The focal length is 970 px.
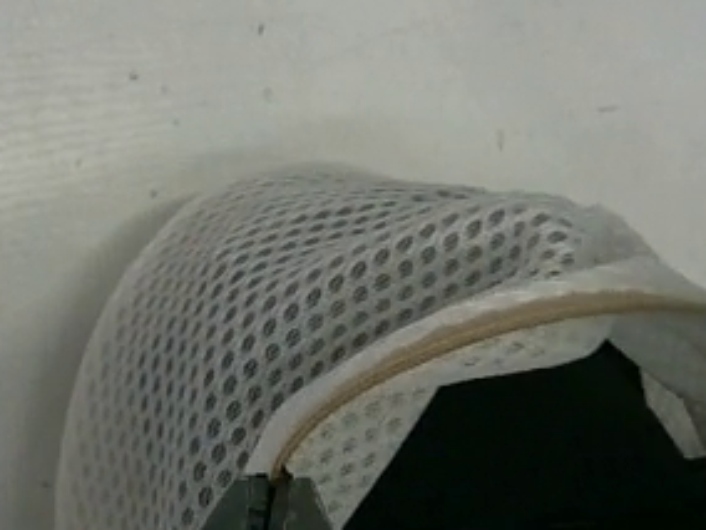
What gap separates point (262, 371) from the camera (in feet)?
0.58

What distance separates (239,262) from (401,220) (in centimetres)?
3.4

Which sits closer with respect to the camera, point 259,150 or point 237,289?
point 237,289

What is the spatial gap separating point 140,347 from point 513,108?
0.19 m

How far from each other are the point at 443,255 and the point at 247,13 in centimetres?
12.8

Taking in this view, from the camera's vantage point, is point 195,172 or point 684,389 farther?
point 195,172

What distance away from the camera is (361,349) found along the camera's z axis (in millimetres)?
175

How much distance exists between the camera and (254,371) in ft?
0.59

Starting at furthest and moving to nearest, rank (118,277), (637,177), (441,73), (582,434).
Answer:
(637,177), (441,73), (118,277), (582,434)

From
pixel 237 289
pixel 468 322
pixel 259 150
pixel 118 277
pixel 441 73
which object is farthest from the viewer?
pixel 441 73

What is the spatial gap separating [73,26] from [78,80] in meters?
0.01

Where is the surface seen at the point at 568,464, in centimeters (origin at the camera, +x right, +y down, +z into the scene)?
(4.9, 4.5, 21.9)

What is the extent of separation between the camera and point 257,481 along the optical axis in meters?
0.14

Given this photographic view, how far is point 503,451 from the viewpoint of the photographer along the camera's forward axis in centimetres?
21.9

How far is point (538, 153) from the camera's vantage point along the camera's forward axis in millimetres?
353

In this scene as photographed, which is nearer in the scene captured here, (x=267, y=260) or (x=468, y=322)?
(x=468, y=322)

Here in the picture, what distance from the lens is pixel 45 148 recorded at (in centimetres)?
23.9

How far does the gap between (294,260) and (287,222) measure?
0.048 ft

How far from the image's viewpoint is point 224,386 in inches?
7.14

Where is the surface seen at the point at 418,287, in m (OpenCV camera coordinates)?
(0.012, 0.004, 0.181)

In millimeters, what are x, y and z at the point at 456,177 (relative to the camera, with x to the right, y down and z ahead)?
(34, -29, 326)

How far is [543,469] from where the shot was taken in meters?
0.22

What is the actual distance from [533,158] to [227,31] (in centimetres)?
12.9
